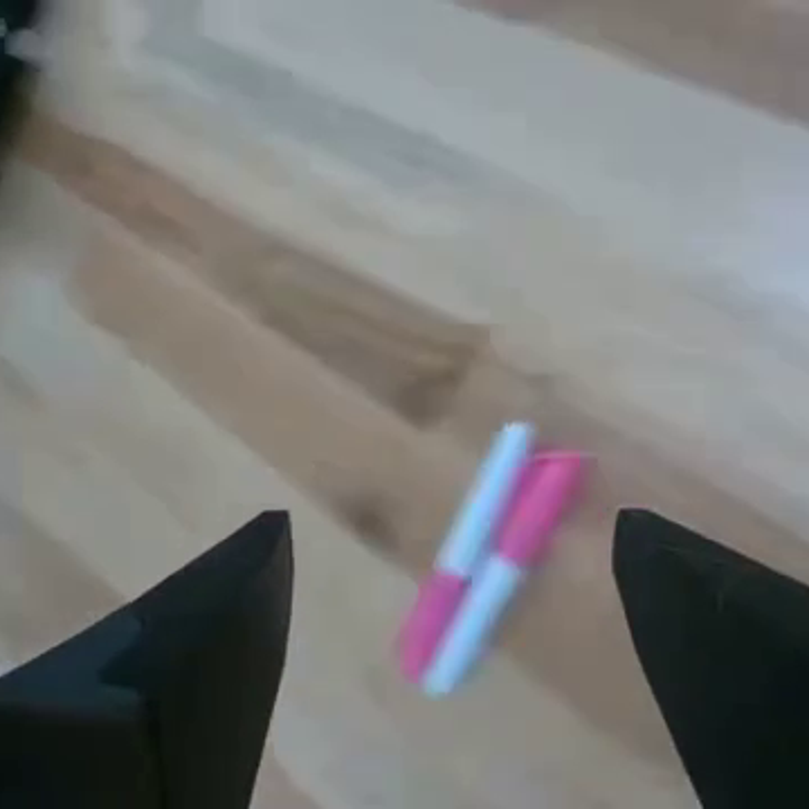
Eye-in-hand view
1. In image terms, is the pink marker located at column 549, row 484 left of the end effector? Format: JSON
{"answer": false}
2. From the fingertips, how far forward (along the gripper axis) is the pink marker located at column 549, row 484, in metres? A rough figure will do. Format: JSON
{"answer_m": 0.10}
